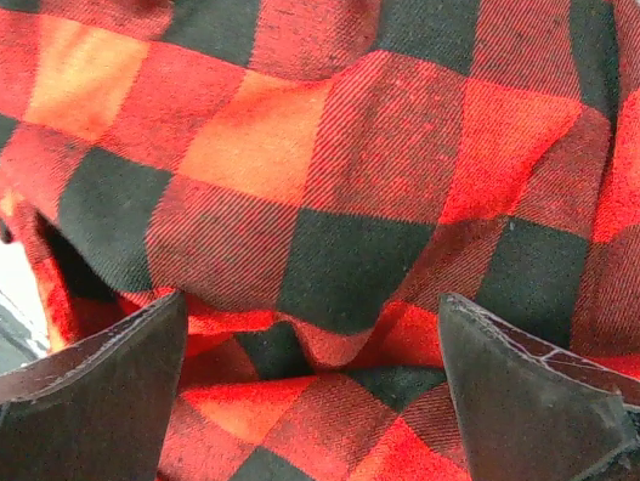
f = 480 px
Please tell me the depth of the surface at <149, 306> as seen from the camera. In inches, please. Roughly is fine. 5 inches.
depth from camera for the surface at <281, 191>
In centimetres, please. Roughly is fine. Its depth is about 13 centimetres.
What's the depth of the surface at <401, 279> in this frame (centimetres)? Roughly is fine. It's roughly 14 centimetres from the lens.
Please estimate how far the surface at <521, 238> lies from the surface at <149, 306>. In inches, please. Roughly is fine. My estimate is 5 inches.
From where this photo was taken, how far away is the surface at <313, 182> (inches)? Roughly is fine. It's about 5 inches away.
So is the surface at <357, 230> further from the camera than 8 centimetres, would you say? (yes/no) Yes
